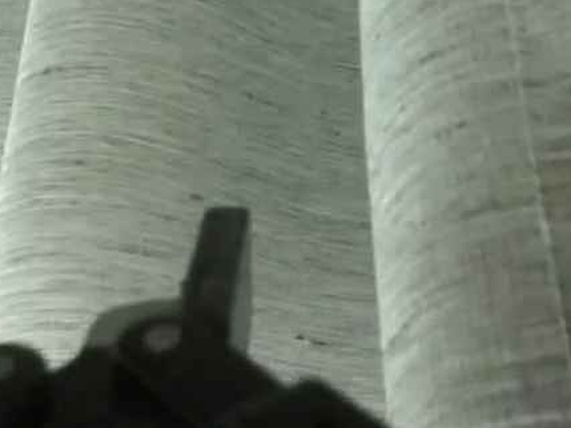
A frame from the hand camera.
[INFO] more distant: pixel <217, 269> or pixel <149, 395>: Pixel <217, 269>.
[INFO] depth of pixel <185, 321>: 0.122 metres.
[INFO] pixel <149, 371> depth value: 0.112 metres.
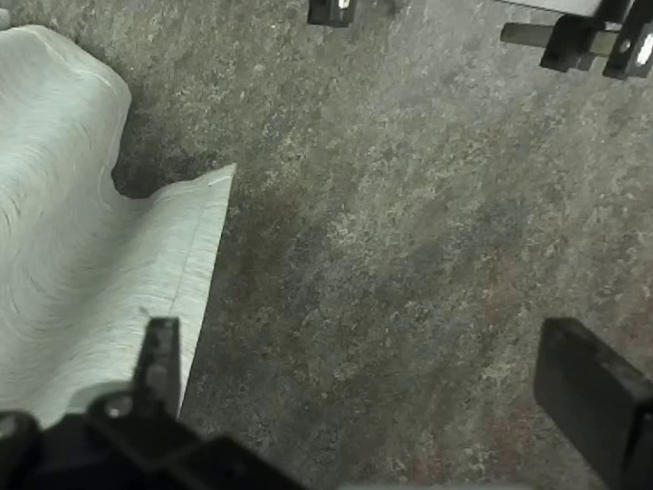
[INFO] more distant: pixel <283, 31> or pixel <488, 356>: Pixel <488, 356>.
[INFO] depth of pixel <247, 86>: 1.347 metres.
[INFO] pixel <318, 103> depth value: 1.373 metres.
